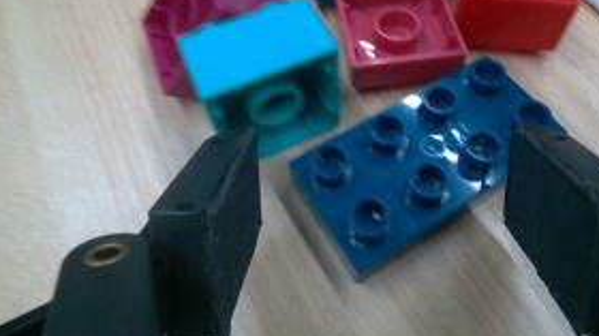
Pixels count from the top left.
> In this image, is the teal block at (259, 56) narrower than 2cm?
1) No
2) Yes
1
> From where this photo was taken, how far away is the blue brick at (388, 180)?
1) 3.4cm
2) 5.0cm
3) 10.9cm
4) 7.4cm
3
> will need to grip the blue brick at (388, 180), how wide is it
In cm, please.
3.0cm.
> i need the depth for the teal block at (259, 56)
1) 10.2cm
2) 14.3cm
1
